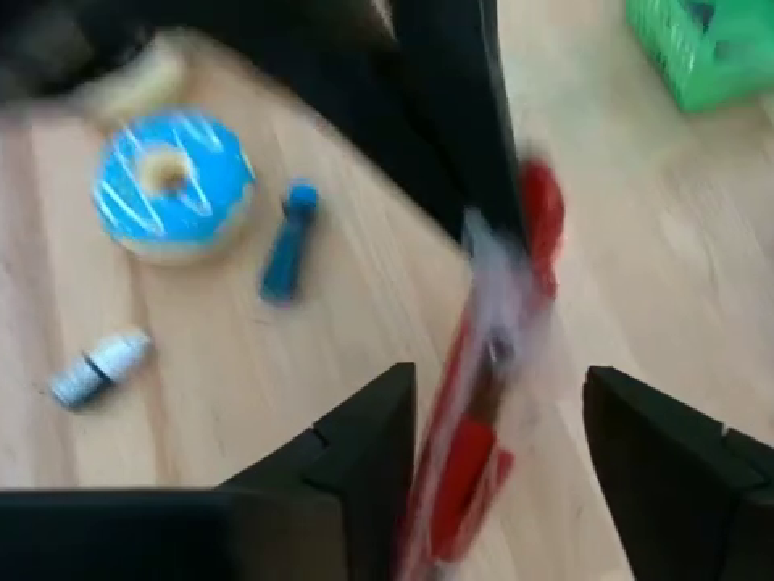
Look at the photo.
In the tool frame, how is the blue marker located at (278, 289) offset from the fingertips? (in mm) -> 98 millimetres to the left, then 36 millimetres down, then 153 millimetres forward
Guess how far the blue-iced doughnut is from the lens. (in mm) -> 275 millimetres
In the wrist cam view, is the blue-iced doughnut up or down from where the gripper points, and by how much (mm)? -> 13 millimetres up
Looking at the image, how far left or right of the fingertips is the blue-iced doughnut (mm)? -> 156 millimetres to the left
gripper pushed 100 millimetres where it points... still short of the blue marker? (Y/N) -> Y
